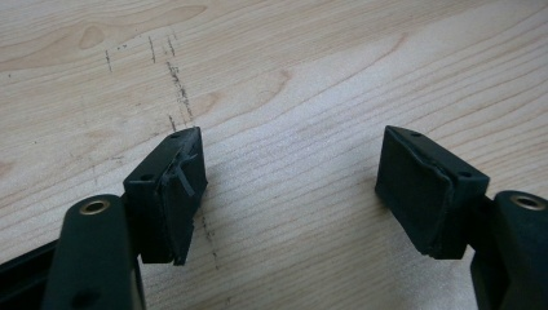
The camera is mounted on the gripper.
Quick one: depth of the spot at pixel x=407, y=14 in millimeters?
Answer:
153
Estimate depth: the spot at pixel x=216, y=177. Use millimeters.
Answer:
110
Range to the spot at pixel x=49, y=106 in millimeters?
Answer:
124
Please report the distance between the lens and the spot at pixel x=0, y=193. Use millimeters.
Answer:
107
